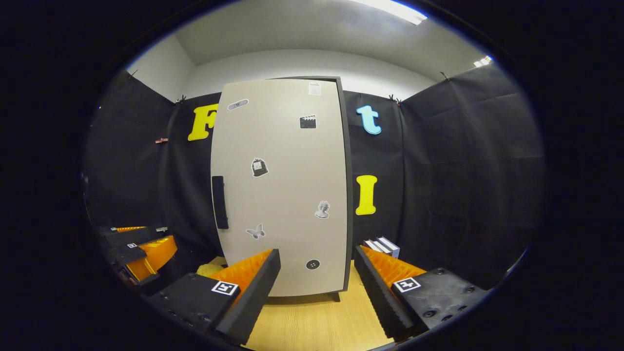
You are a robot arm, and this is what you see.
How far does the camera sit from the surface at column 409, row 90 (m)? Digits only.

1.166

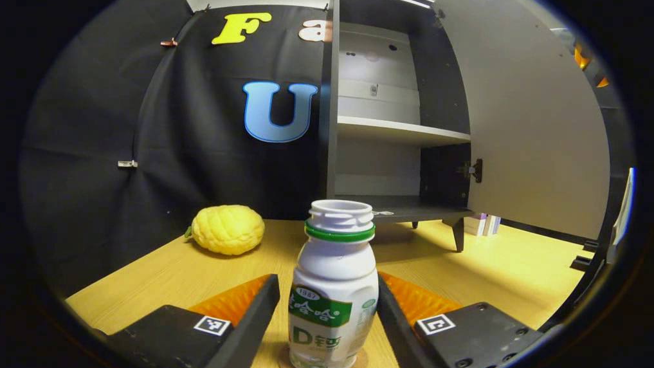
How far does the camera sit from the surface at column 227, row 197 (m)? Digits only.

0.762

